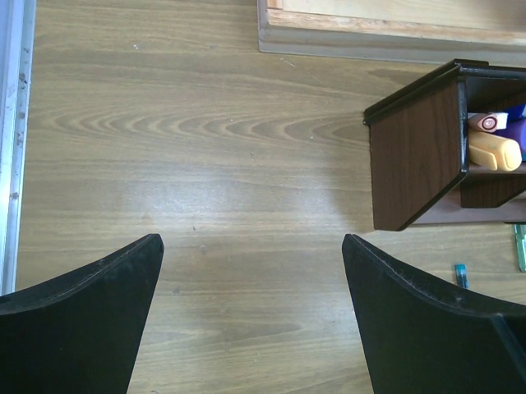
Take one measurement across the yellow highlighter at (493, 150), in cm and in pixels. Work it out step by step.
Real size ≈ 2.3 cm
Opposite edges: (490, 168), (497, 136)
Size in pixels = √((497 - 490)² + (168 - 136)²) = 33 px
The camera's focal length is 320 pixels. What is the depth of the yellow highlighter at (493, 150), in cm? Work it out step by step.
Distance from the camera = focal length · real size / size in pixels = 320 · 2.3 / 33 = 22.3 cm
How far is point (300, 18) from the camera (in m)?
0.312
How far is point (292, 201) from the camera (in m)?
0.350
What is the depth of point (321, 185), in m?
0.358
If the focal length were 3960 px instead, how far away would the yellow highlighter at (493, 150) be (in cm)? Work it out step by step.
Distance from the camera = focal length · real size / size in pixels = 3960 · 2.3 / 33 = 276.0 cm
